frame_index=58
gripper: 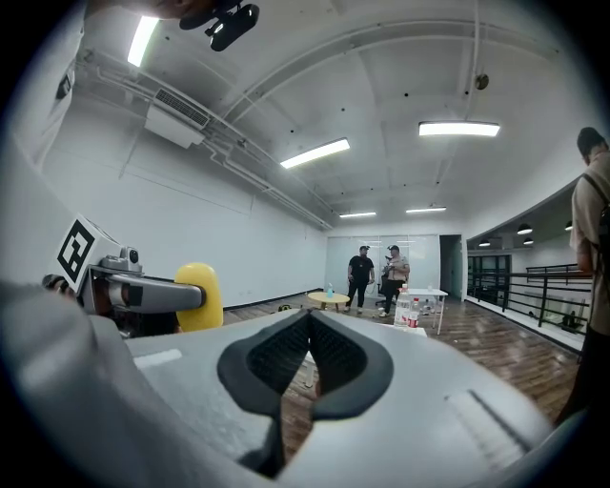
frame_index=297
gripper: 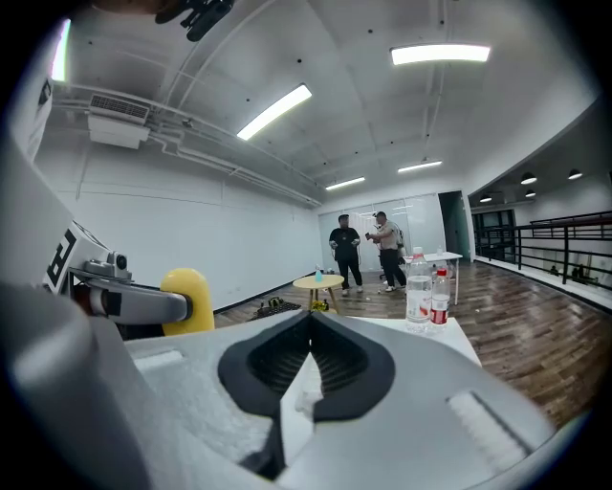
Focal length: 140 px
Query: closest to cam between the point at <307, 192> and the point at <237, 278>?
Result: The point at <237, 278>
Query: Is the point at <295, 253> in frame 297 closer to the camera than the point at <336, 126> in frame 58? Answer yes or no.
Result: No
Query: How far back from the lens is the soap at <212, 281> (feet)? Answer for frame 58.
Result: 0.5 feet
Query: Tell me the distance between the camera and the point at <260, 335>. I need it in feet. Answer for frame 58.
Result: 0.2 feet
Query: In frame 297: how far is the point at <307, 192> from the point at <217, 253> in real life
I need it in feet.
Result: 11.8 feet
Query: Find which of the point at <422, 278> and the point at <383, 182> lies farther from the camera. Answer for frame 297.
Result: The point at <383, 182>
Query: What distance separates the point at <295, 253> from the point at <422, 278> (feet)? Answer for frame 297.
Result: 13.6 feet
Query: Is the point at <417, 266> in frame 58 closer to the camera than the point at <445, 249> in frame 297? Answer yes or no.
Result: No
